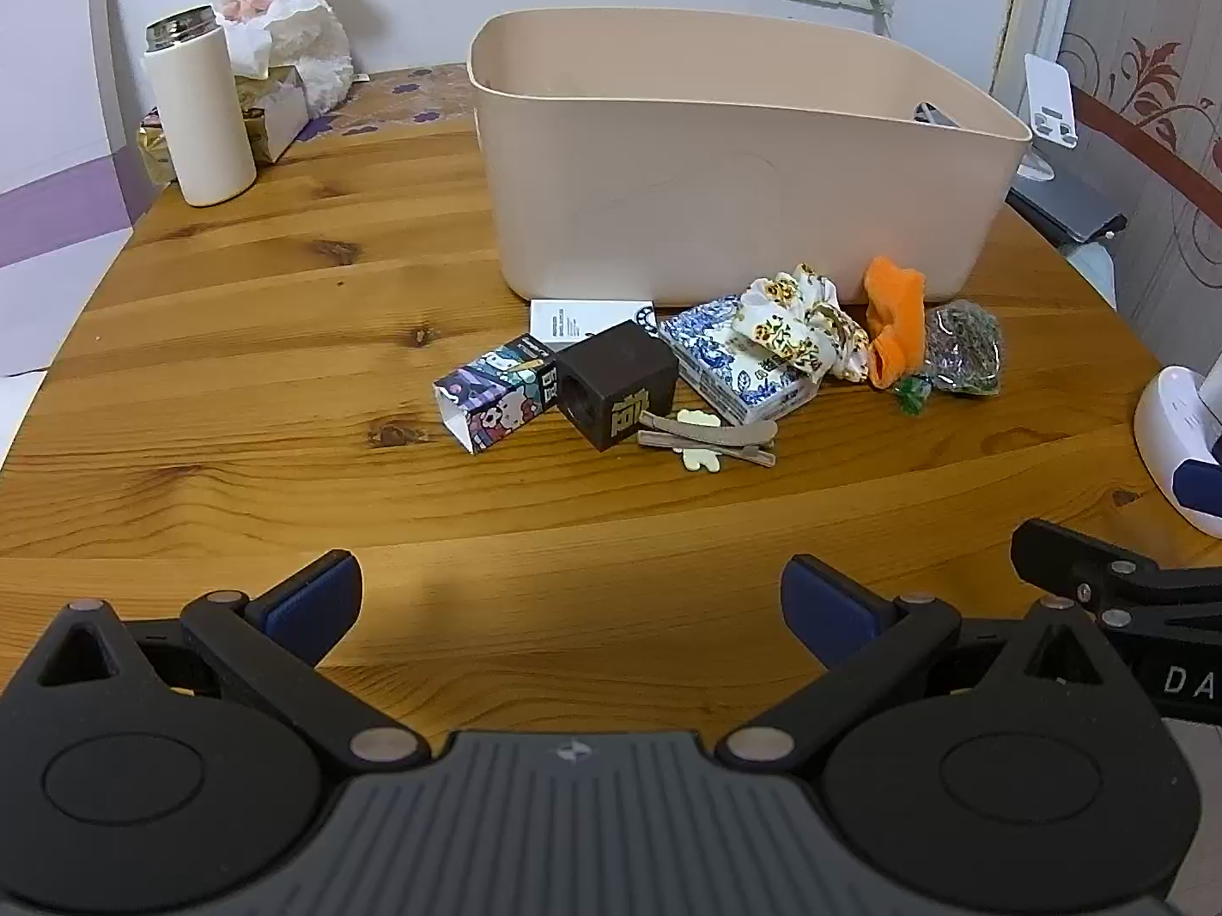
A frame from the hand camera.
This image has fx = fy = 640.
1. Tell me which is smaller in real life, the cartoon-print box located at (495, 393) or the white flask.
The cartoon-print box.
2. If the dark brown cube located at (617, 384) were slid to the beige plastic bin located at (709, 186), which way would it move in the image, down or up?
Up.
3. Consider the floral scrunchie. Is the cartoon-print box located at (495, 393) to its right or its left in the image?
Left.
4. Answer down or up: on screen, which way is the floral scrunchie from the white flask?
Down.
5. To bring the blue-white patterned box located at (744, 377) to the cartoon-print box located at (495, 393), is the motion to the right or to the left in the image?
Left.
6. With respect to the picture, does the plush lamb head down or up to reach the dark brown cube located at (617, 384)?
Down.
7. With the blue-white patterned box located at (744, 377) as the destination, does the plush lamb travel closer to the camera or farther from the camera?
Closer.
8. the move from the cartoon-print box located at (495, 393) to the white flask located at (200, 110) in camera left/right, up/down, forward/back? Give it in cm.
24.0 cm to the left, 20.8 cm up and 12.1 cm forward.
